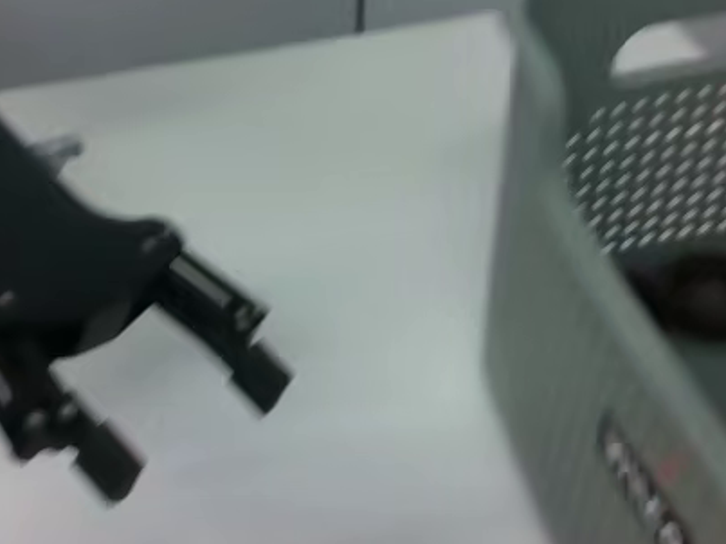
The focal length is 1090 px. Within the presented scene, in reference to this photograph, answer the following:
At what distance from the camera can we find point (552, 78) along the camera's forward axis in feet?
1.202

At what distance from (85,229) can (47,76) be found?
1.551ft

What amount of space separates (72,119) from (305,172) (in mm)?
152

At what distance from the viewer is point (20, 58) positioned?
78.7cm

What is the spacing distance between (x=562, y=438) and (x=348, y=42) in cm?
39.7

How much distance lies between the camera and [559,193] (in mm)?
368

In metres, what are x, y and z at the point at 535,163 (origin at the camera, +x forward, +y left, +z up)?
(0.369, -0.057, 0.036)

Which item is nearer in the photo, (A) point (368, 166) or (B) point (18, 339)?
(B) point (18, 339)

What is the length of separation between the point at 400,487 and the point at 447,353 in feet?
0.268

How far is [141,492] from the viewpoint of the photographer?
46.9 cm

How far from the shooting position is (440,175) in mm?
630

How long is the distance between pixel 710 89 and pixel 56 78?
49.3cm

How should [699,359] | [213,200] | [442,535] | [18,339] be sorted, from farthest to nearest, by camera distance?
[213,200], [699,359], [442,535], [18,339]

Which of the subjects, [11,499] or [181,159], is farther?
[181,159]

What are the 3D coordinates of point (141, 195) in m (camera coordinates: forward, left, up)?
(0.611, 0.125, 0.043)

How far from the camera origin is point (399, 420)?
502 millimetres

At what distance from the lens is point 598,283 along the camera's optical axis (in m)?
0.348

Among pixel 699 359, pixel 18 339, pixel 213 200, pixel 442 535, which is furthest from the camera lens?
pixel 213 200

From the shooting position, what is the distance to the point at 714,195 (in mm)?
538

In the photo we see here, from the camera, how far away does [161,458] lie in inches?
18.97

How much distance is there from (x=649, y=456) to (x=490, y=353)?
0.452 ft

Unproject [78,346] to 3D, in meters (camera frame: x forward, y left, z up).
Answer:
(0.355, 0.094, -0.025)

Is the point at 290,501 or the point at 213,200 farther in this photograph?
the point at 213,200
